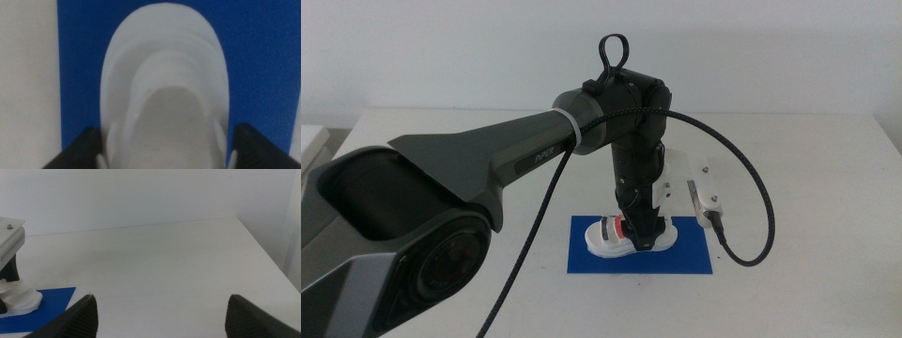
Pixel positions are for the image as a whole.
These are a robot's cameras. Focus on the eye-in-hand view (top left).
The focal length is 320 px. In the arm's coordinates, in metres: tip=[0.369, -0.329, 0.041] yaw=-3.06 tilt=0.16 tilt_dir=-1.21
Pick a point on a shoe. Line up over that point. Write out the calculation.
Shoe: at (167, 85)
Spot straight below the gripper: (169, 148)
Gap right in the image ≈ 0.000 m
Gap up in the image ≈ 0.027 m
Image right, in the arm's axes = (cos(yaw), sin(yaw)) = (cos(-3.06), sin(-3.06)) = (-0.997, -0.082)
Image up, in the arm's axes = (-sin(yaw), cos(yaw)) = (0.082, -0.997)
Move = gap right × image right + gap up × image up = 0.000 × (-0.997, -0.082) + 0.027 × (0.082, -0.997) = (0.002, -0.027) m
Goal = tip + move = (0.369, -0.329) + (0.002, -0.027) = (0.371, -0.356) m
Distance to move = √(0.002² + (-0.027)²) = 0.027 m
Lined up before the move (within 0.02 m)? 0.027 ≥ 0.02, so no
